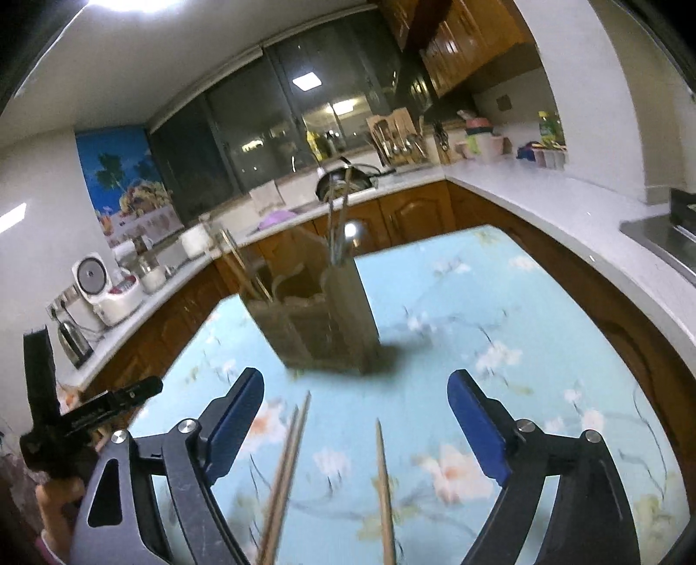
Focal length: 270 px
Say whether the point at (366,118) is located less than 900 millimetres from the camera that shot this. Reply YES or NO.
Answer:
NO
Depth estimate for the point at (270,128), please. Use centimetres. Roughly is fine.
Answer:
170 centimetres
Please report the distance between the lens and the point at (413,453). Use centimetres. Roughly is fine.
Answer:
21 centimetres
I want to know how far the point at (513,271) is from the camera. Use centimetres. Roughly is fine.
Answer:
39 centimetres
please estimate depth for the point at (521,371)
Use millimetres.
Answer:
234 millimetres
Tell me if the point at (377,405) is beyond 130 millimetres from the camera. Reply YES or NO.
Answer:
YES
